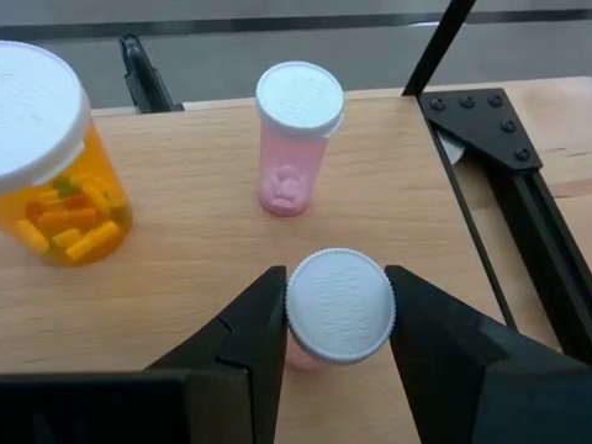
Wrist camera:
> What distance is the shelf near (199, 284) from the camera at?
15.4 centimeters
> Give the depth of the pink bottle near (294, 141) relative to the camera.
12.0 centimeters
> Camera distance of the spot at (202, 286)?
15.4 centimeters
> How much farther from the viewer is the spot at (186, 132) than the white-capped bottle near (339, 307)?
9.0 centimeters
